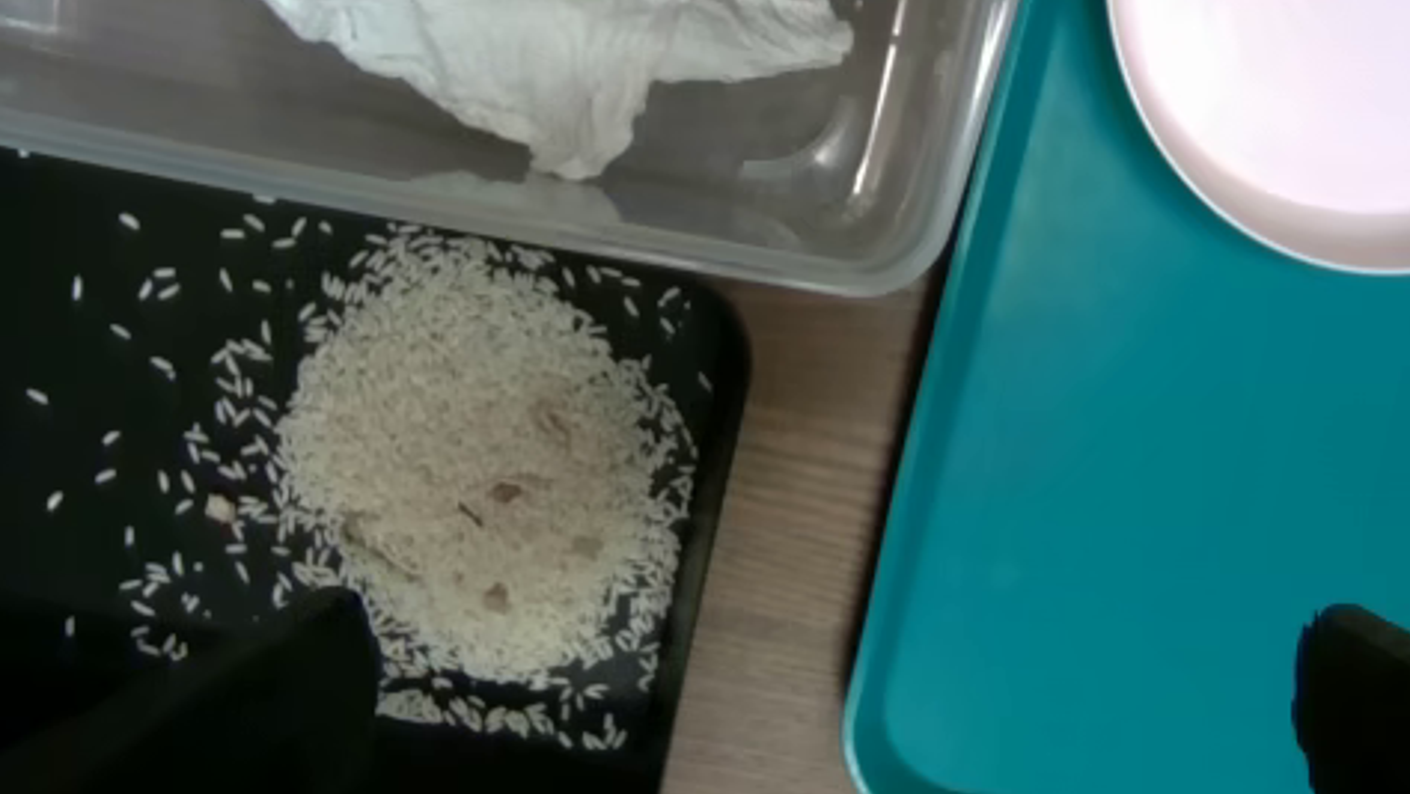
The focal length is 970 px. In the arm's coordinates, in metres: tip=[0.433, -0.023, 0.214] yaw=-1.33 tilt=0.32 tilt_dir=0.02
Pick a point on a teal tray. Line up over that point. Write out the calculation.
Teal tray: at (1212, 414)
Going straight down, the gripper lands at: (789, 313)
Gap right in the picture ≈ 0.142 m
Gap up in the picture ≈ -0.035 m
Picture right, in the arm's axes = (cos(yaw), sin(yaw)) = (cos(-1.33), sin(-1.33)) = (0.238, -0.971)
Picture up, in the arm's axes = (-sin(yaw), cos(yaw)) = (0.971, 0.238)
Move = gap right × picture right + gap up × picture up = 0.142 × (0.238, -0.971) + (-0.035) × (0.971, 0.238) = (0.000, -0.146) m
Target = tip + move = (0.433, -0.023) + (0.000, -0.146) = (0.433, -0.169) m
Length of the move = √(0.000² + (-0.146)²) = 0.146 m
Lined up already (within 0.02 m)? 0.146 ≥ 0.02, so no
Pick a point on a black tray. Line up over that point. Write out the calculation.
Black tray: at (1, 566)
Going straight down, the gripper lands at: (789, 313)
Gap right in the picture ≈ -0.254 m
Gap up in the picture ≈ -0.082 m
Picture right, in the arm's axes = (cos(yaw), sin(yaw)) = (cos(-1.33), sin(-1.33)) = (0.238, -0.971)
Picture up, in the arm's axes = (-sin(yaw), cos(yaw)) = (0.971, 0.238)
Move = gap right × picture right + gap up × picture up = -0.254 × (0.238, -0.971) + (-0.082) × (0.971, 0.238) = (-0.140, 0.227) m
Target = tip + move = (0.433, -0.023) + (-0.140, 0.227) = (0.293, 0.204) m
Length of the move = √((-0.140)² + 0.227²) = 0.267 m
Lined up already (within 0.02 m)? 0.267 ≥ 0.02, so no
